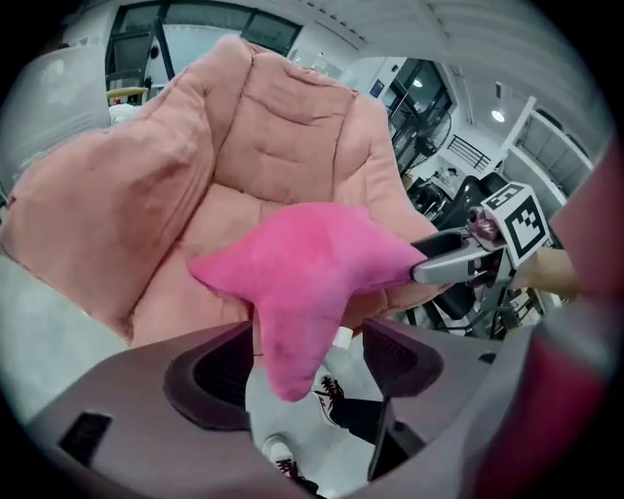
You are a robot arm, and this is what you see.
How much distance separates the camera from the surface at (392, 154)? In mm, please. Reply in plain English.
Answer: Seen from the camera, the surface at (392, 154) lies at a depth of 382 mm.
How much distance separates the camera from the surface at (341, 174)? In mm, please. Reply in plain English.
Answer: Seen from the camera, the surface at (341, 174) lies at a depth of 439 mm.
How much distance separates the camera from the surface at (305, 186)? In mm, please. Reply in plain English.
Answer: Seen from the camera, the surface at (305, 186) lies at a depth of 441 mm.
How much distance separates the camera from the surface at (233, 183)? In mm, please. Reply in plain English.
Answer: Seen from the camera, the surface at (233, 183) lies at a depth of 344 mm.
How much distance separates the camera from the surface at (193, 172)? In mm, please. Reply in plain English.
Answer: Seen from the camera, the surface at (193, 172) lies at a depth of 197 mm.
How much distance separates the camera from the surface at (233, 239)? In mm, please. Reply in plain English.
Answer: Seen from the camera, the surface at (233, 239) lies at a depth of 253 mm.
